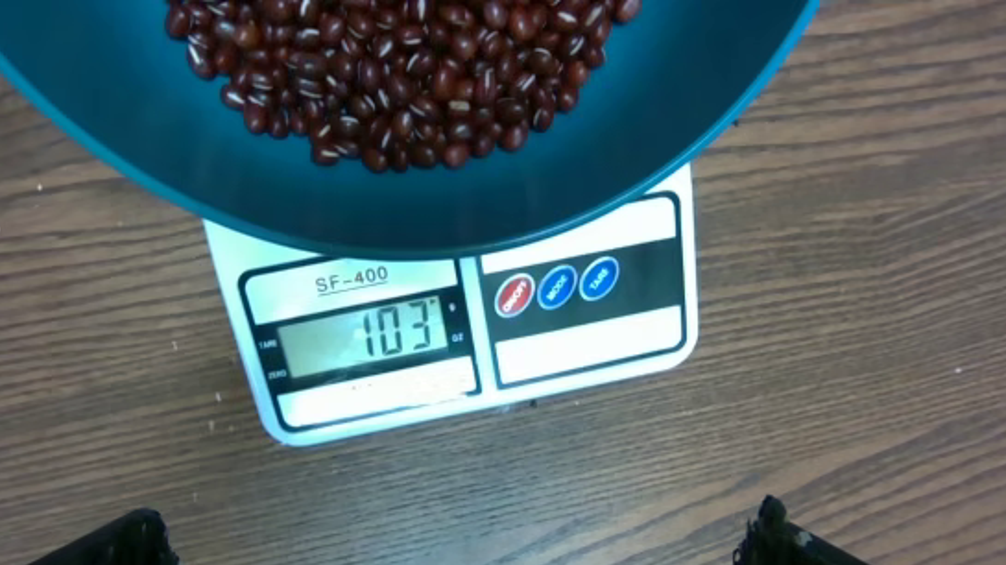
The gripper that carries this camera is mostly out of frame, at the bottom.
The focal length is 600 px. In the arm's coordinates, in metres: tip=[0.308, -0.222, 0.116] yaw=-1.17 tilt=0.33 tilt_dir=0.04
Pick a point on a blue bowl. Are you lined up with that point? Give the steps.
Blue bowl: at (85, 52)
Going straight down, the gripper lands at: (427, 385)
Offset right in the image ≈ -0.070 m
Offset up in the image ≈ 0.084 m
Image right, in the arm's axes = (cos(yaw), sin(yaw)) = (cos(-1.17), sin(-1.17)) = (0.390, -0.921)
Image up, in the arm's axes = (-sin(yaw), cos(yaw)) = (0.921, 0.390)
Move = offset right × image right + offset up × image up = -0.070 × (0.390, -0.921) + 0.084 × (0.921, 0.390) = (0.050, 0.097) m
Target = tip + move = (0.308, -0.222) + (0.050, 0.097) = (0.358, -0.125) m
Distance to move = √(0.050² + 0.097²) = 0.109 m
Lined up (within 0.02 m)? 0.109 ≥ 0.02, so no
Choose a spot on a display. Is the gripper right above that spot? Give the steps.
Display: at (357, 338)
Going straight down, the gripper lands at: (427, 385)
Offset right in the image ≈ -0.022 m
Offset up in the image ≈ 0.017 m
Image right, in the arm's axes = (cos(yaw), sin(yaw)) = (cos(-1.17), sin(-1.17)) = (0.390, -0.921)
Image up, in the arm's axes = (-sin(yaw), cos(yaw)) = (0.921, 0.390)
Move = offset right × image right + offset up × image up = -0.022 × (0.390, -0.921) + 0.017 × (0.921, 0.390) = (0.007, 0.027) m
Target = tip + move = (0.308, -0.222) + (0.007, 0.027) = (0.315, -0.195) m
Distance to move = √(0.007² + 0.027²) = 0.028 m
Lined up (within 0.02 m)? 0.028 ≥ 0.02, so no
